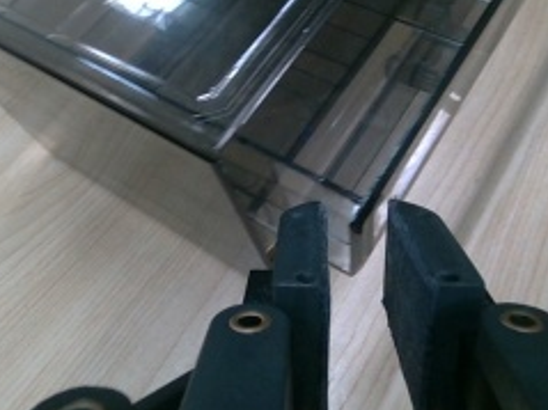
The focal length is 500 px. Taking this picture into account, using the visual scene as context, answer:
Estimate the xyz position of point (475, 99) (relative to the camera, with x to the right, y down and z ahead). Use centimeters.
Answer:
(9.1, -4.8, 22.0)

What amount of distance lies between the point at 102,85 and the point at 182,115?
0.022m

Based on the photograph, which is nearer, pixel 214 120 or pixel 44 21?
pixel 214 120

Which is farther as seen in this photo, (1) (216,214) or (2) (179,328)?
(2) (179,328)

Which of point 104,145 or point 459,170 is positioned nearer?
point 104,145

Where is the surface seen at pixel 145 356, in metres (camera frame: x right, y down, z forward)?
(-0.048, 0.058, 0.191)

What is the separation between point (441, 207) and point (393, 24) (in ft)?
0.254

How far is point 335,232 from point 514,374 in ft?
0.129

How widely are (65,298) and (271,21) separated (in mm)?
147

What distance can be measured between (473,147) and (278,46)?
0.129 metres

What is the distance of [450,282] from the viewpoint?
0.246 feet

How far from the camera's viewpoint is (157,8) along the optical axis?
12.2cm

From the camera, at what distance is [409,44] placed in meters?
0.179

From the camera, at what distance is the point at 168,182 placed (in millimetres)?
140

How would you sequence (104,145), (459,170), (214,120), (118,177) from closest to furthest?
(214,120), (104,145), (118,177), (459,170)

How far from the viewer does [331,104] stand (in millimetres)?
149

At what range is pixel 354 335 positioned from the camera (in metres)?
0.184

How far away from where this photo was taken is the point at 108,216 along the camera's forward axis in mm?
220

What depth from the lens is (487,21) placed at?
4.45 inches

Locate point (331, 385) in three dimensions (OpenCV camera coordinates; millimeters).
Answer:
(21, 65, 177)

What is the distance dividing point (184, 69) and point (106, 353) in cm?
12.8

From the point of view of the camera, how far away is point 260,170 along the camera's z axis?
109 millimetres

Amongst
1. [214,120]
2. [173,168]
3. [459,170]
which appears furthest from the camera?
[459,170]
